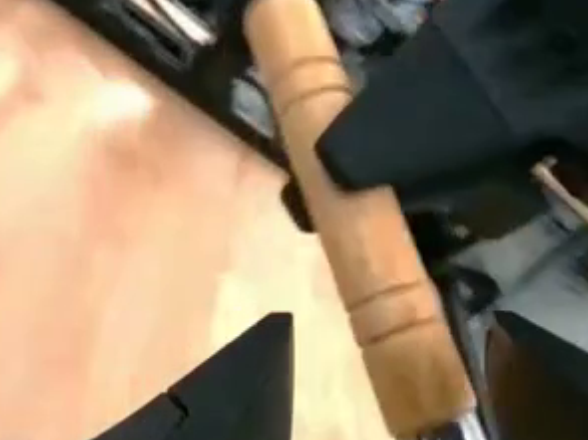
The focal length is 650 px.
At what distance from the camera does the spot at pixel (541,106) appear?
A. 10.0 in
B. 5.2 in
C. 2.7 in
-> B
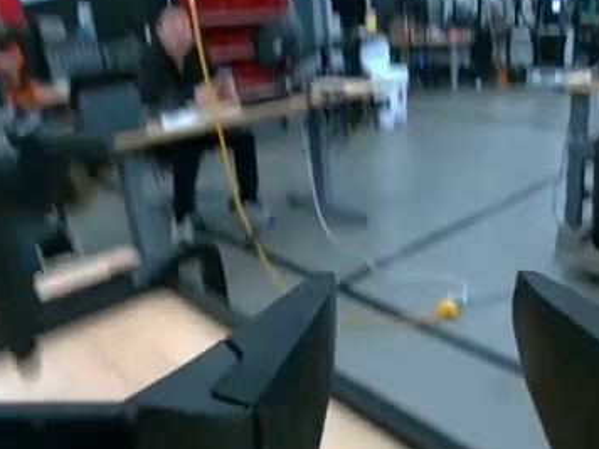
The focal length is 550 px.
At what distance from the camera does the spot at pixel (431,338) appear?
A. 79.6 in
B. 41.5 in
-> A
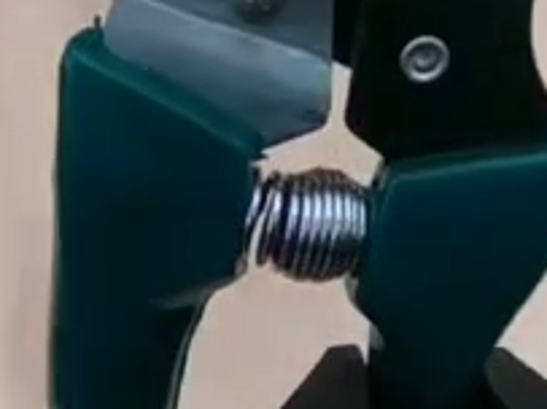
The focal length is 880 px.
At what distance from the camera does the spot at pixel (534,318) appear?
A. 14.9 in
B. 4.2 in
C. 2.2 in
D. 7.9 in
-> A
